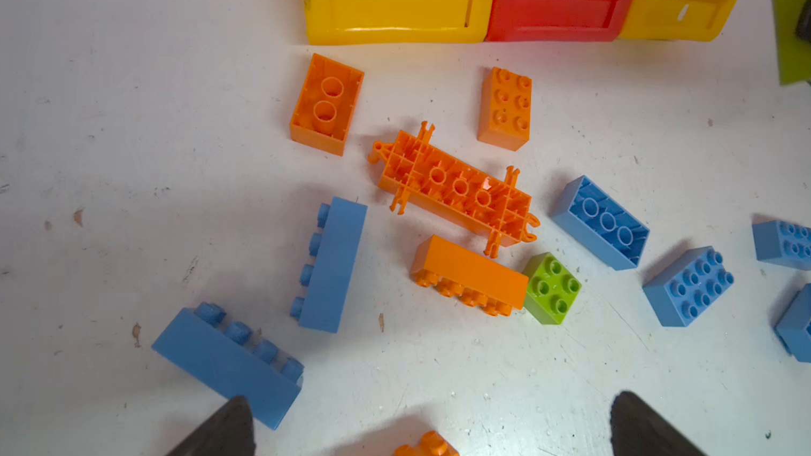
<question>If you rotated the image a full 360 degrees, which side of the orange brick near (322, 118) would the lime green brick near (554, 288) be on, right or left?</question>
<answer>Right</answer>
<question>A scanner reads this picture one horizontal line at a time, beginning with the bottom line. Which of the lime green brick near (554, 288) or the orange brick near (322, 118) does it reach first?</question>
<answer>The lime green brick</answer>
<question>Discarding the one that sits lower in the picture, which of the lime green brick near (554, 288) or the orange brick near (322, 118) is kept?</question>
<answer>The orange brick</answer>
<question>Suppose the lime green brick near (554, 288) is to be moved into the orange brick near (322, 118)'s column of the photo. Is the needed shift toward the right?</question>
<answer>No</answer>
